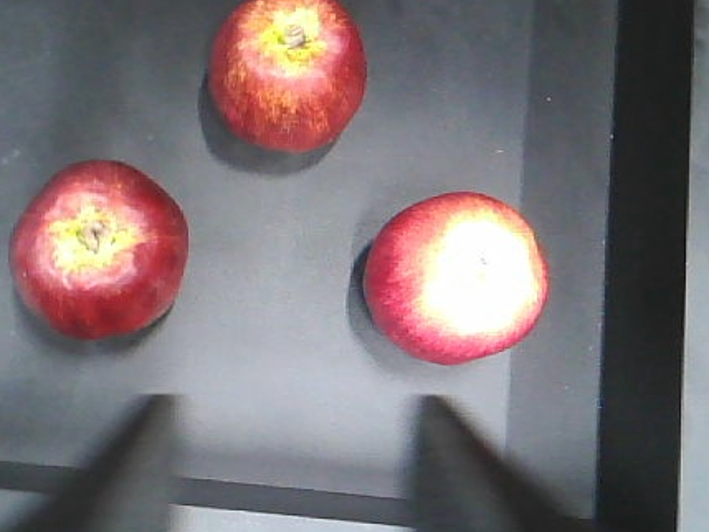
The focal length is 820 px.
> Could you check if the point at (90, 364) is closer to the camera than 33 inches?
Yes.
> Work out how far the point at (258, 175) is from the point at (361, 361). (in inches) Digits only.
4.1
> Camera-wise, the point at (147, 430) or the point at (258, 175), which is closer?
point at (147, 430)
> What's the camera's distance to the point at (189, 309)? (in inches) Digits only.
15.4
